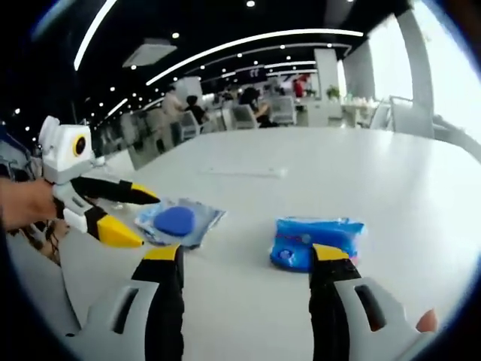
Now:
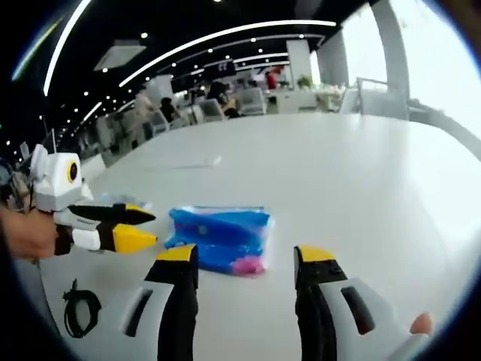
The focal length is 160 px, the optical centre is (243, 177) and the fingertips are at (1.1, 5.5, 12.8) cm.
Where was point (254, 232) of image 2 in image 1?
[351, 239]
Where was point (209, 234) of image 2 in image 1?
[310, 242]
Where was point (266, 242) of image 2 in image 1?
[357, 247]
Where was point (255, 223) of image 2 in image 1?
[352, 231]
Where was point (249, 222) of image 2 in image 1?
[348, 230]
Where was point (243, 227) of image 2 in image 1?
[345, 234]
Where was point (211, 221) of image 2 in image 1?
[312, 230]
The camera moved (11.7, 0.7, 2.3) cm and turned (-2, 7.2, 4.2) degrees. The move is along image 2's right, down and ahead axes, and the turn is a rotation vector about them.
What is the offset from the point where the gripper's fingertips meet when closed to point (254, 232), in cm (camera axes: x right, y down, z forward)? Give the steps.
Same point in image 1: (351, 239)
Lens distortion: too large to triangulate
Estimated depth ≈ 16.8 cm
Right of the camera ≈ 1.2 cm
Down from the camera ≈ 6.1 cm
From the fingertips = (right, down, depth) - fingertips = (1.2, 6.1, 16.8) - (1.1, 5.5, 12.8) = (0.1, 0.6, 4.0) cm
Is that point where the fingertips would close? no
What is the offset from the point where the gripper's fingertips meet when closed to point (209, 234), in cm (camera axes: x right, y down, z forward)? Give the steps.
Same point in image 1: (310, 242)
Lens distortion: too large to triangulate
Estimated depth ≈ 18.4 cm
Right of the camera ≈ -4.2 cm
Down from the camera ≈ 7.0 cm
From the fingertips = (right, down, depth) - fingertips = (-4.2, 7.0, 18.4) - (1.1, 5.5, 12.8) = (-5.3, 1.5, 5.6) cm
Is that point where the fingertips would close? no
